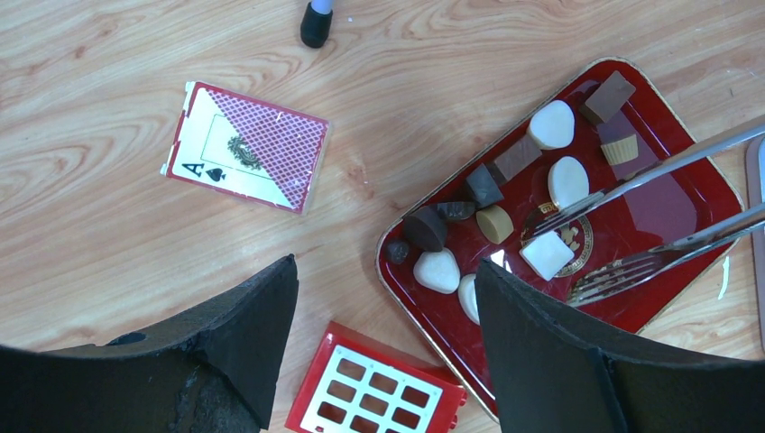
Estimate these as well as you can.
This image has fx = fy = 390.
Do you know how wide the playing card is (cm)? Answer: around 6.3 cm
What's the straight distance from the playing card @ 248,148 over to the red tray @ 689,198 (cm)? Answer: around 32.6 cm
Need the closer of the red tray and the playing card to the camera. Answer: the playing card
